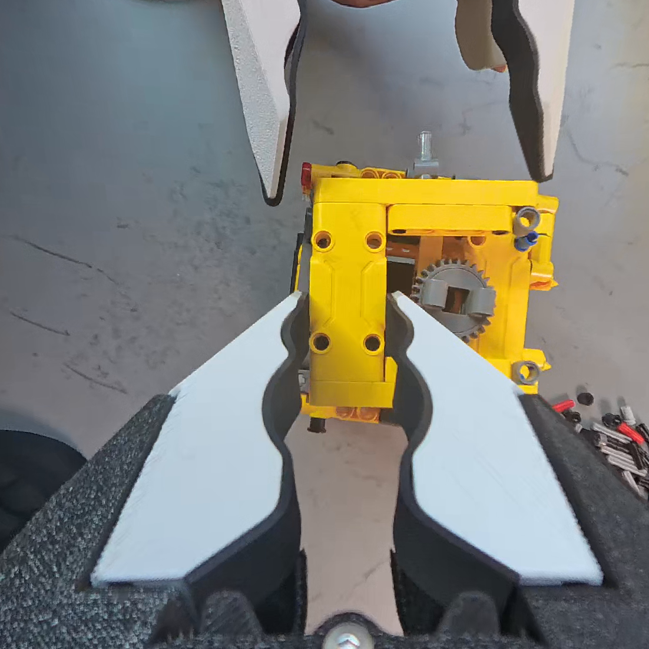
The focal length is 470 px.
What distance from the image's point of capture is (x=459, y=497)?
2.81 inches

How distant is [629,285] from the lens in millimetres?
262

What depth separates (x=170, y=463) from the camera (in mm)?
80

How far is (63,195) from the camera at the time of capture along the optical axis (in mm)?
261

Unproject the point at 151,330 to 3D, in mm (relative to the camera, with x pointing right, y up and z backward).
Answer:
(-90, -4, -257)

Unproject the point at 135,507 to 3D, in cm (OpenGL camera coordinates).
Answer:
(-2.8, -2.8, -7.2)

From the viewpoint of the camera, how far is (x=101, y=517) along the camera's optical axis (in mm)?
71

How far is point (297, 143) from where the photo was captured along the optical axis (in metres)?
0.27

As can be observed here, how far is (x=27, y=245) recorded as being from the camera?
0.849 feet

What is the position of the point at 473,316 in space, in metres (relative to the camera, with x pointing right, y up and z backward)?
(0.050, 0.002, -0.155)

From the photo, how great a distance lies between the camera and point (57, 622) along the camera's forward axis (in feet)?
0.19

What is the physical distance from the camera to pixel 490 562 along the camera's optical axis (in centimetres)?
6.2
